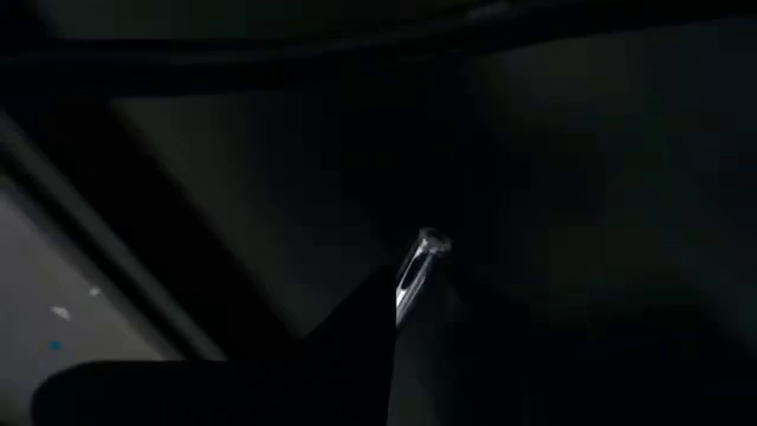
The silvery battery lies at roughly 12 cm from the camera.
